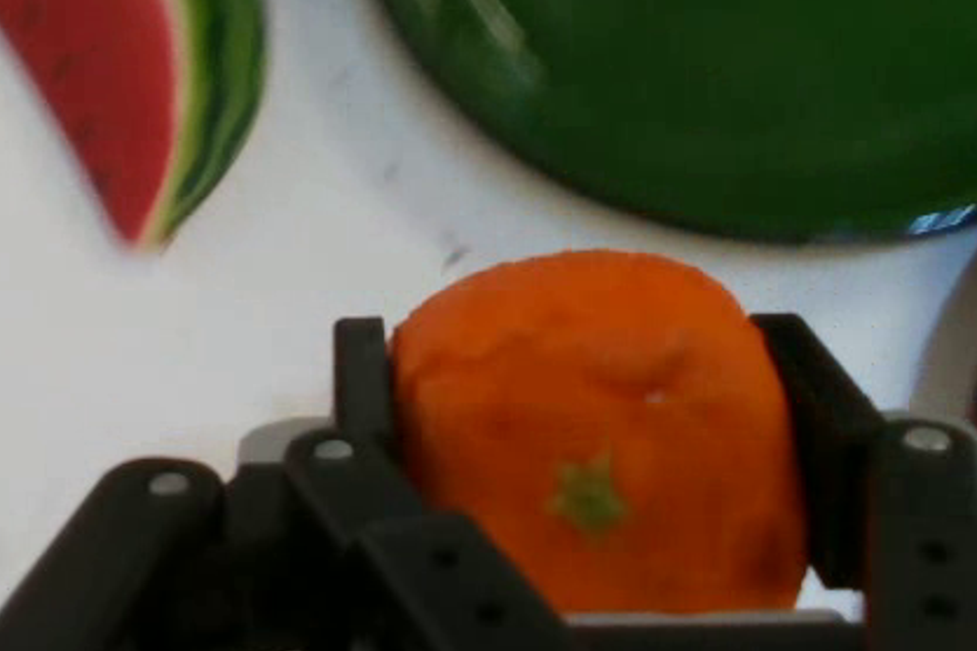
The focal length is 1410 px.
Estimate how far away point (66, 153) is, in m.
0.420
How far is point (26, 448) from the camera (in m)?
0.401
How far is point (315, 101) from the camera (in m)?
0.406
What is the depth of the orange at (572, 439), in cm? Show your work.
Real span ≈ 4.2 cm
Opposite edges: (406, 456), (789, 419)
Apparent span = √((789 - 406)² + (456 - 419)²) = 385 px
Depth = focal length × real span / apparent span = 1410 × 4.2 / 385 = 15.4 cm
